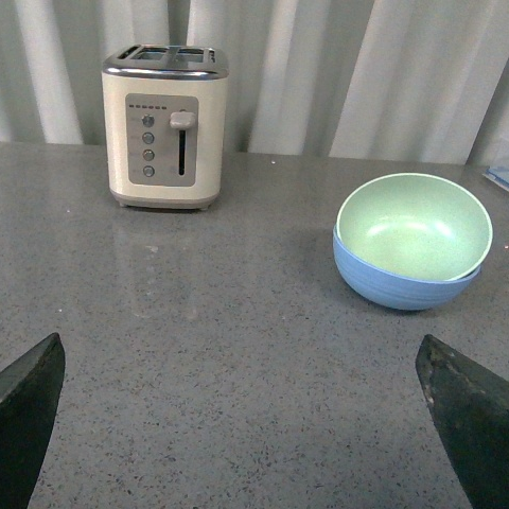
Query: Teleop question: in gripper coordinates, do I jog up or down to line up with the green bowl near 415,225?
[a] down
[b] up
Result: [a]
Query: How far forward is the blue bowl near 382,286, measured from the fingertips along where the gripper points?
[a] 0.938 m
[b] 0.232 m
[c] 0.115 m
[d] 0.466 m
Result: [b]
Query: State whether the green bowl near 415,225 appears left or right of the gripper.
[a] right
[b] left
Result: [a]
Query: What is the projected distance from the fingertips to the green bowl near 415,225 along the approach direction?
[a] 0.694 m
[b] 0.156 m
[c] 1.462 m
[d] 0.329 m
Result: [d]
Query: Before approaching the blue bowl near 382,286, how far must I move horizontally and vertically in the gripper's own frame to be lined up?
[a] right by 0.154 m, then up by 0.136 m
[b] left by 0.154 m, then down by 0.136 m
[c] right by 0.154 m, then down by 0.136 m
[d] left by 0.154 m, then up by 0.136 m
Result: [c]
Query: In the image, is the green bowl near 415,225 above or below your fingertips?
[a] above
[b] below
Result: [a]
